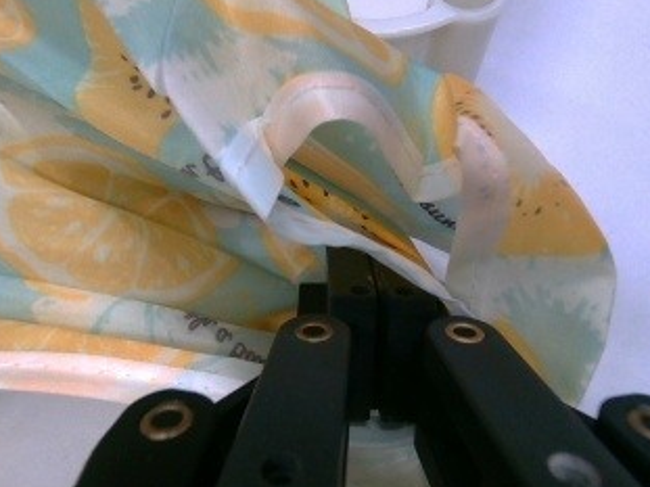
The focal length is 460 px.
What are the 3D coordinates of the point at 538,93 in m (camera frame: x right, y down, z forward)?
(0.062, -0.044, 0.132)

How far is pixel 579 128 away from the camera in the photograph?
0.127m

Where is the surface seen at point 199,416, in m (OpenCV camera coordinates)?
(-0.016, 0.022, 0.058)

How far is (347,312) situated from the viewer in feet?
0.251

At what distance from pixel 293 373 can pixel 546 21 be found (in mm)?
141

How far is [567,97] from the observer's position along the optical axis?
5.18 inches

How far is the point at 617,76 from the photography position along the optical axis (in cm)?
13.4

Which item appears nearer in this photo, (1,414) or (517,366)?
(517,366)

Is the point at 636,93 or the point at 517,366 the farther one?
the point at 636,93

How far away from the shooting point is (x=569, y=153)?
0.407ft

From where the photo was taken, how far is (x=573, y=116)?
0.129 m

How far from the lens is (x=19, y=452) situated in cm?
9.8

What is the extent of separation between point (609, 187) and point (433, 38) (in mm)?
63

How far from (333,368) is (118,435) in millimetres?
28

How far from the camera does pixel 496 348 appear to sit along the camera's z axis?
67 mm

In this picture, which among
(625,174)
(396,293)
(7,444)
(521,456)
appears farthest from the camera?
(625,174)

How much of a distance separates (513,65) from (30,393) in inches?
5.91

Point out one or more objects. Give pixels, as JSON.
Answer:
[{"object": "pale handle strap", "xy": [352, 97]}]
